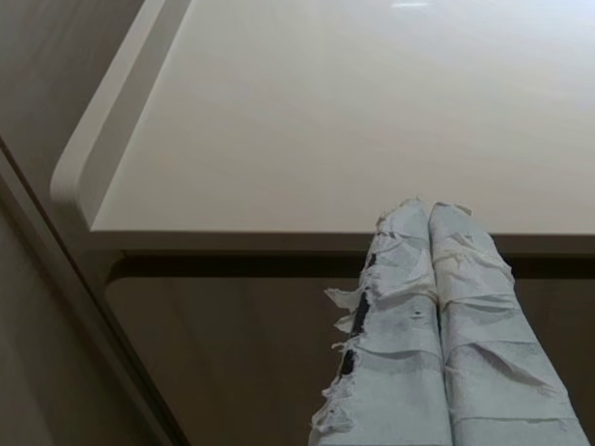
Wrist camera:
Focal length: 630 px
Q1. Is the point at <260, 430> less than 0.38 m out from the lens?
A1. No.

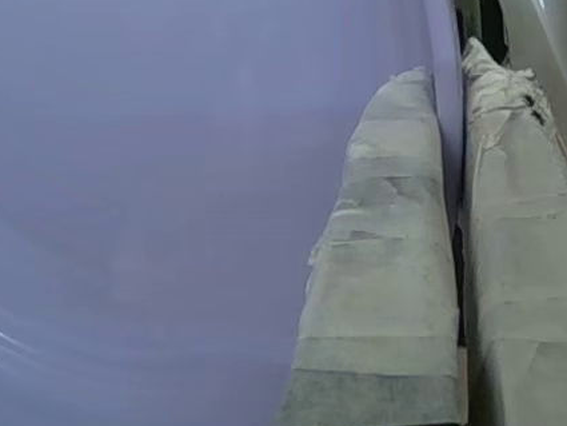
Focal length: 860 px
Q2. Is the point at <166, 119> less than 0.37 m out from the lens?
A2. Yes.

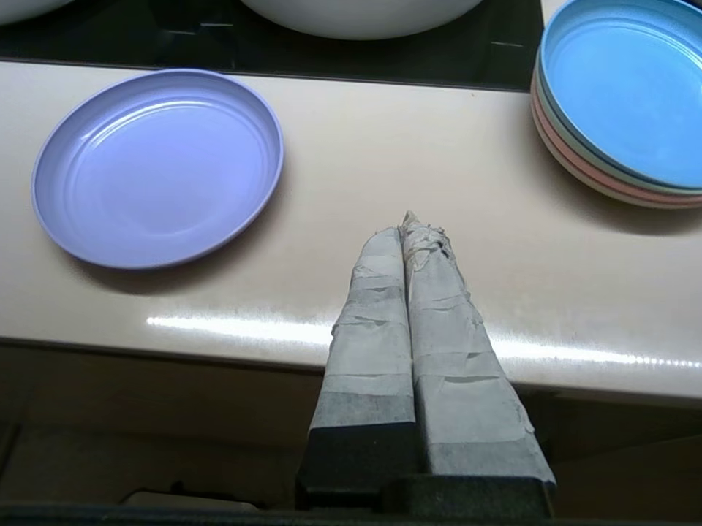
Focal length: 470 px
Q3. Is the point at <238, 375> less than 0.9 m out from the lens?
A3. Yes.

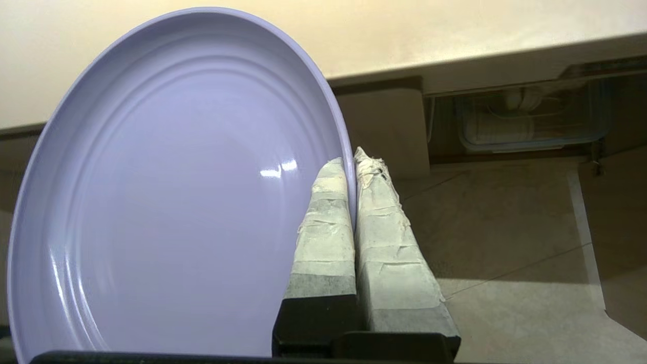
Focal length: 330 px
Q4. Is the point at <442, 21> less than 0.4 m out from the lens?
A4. Yes.

